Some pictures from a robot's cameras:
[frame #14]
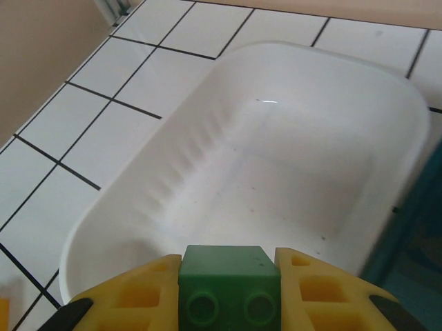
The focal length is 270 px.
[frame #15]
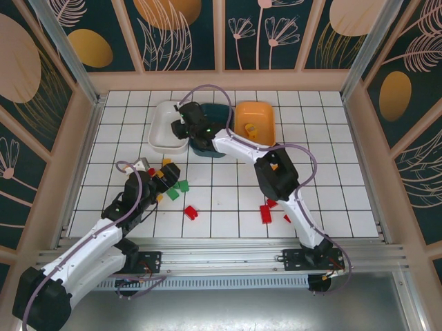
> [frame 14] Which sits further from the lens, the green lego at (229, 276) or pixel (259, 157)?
pixel (259, 157)
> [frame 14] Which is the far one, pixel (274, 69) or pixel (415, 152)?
pixel (274, 69)
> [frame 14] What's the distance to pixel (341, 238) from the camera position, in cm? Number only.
19.7
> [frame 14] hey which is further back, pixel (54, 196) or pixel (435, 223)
pixel (54, 196)
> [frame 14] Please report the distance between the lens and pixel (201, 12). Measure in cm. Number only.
38.4
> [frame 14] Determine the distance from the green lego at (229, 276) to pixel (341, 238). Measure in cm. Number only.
16.8
